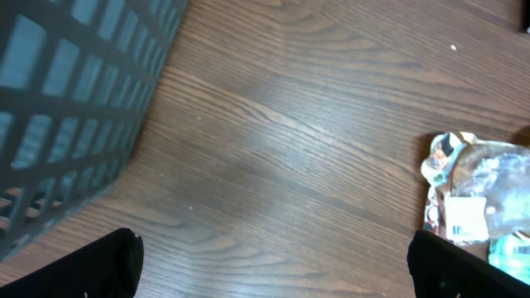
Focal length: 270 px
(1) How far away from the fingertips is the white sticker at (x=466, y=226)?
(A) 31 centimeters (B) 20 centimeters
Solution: (A)
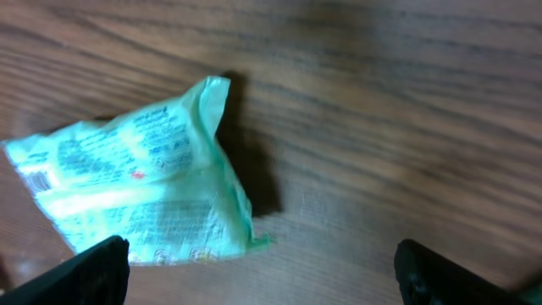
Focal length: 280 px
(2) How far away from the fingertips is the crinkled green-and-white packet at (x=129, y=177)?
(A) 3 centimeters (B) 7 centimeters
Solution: (B)
